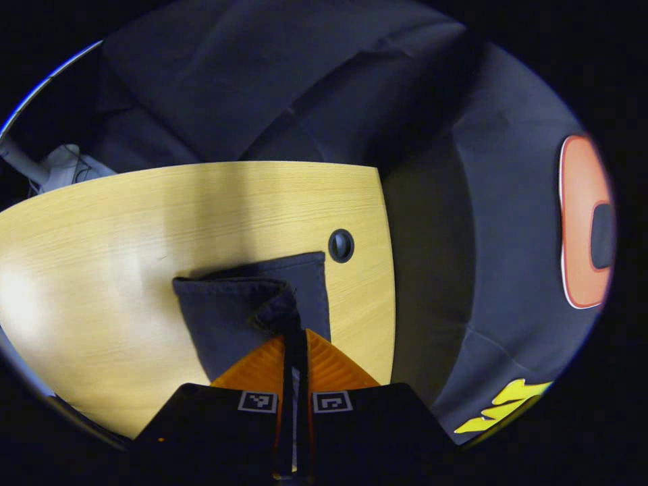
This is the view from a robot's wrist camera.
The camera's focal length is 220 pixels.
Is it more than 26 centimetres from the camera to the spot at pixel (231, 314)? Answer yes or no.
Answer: no
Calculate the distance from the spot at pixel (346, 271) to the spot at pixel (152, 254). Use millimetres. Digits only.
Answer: 278
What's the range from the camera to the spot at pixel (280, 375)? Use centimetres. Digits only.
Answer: 8.4
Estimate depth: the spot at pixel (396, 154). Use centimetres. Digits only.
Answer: 36.4
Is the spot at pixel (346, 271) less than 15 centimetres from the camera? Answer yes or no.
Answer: no
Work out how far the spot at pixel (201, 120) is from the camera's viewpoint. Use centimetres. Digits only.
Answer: 41.7
